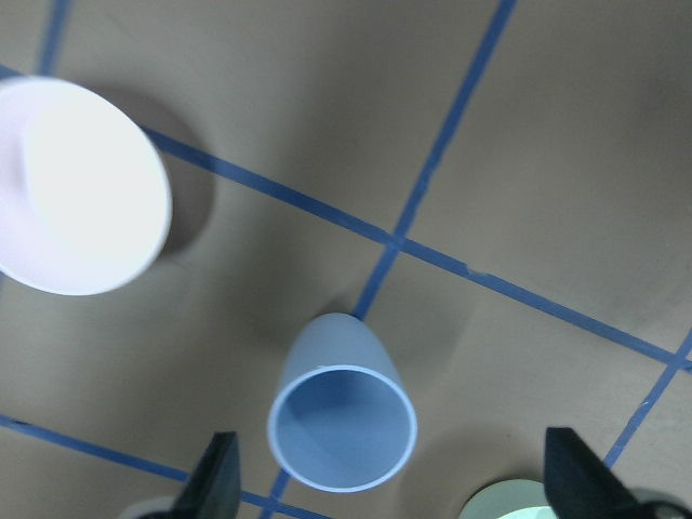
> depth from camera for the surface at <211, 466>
12.4 cm.
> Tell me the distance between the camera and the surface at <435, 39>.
31.2 cm.
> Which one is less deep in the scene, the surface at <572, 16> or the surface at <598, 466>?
Going with the surface at <598, 466>.
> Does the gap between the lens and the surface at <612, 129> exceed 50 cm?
no
